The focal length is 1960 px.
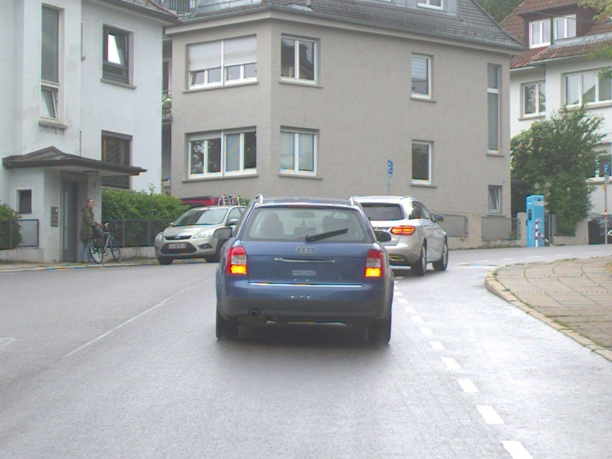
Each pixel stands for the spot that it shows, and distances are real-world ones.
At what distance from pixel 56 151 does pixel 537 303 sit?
26.4m

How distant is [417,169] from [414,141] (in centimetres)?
97

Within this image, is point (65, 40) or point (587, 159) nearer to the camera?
point (65, 40)

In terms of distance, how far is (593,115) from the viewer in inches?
2846

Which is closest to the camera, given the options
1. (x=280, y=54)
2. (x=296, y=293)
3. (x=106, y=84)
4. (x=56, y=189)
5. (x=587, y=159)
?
(x=296, y=293)

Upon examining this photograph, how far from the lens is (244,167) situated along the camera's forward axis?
65.2m

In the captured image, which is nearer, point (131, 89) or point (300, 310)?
point (300, 310)

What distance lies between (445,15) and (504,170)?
6.13 meters

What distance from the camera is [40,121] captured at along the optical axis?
167ft

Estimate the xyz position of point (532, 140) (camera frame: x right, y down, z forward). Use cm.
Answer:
(860, -337, 7450)

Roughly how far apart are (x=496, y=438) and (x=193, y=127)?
55.1 m

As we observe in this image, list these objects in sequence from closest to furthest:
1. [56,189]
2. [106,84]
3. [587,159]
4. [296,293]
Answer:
[296,293] → [56,189] → [106,84] → [587,159]

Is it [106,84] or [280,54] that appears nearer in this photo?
[106,84]

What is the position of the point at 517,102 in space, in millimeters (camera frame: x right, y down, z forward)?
(7743, -4594, 71548)

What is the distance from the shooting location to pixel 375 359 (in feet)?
57.9

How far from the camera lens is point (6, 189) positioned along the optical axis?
163ft

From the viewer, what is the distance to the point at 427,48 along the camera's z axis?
6803cm

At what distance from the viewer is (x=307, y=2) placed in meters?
65.6

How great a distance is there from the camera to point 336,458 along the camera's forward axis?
11.2m

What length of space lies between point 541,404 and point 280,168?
163ft

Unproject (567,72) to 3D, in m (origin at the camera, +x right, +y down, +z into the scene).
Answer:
(10.64, -6.33, 79.63)

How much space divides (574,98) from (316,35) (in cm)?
1820

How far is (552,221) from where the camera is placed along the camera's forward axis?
64641mm
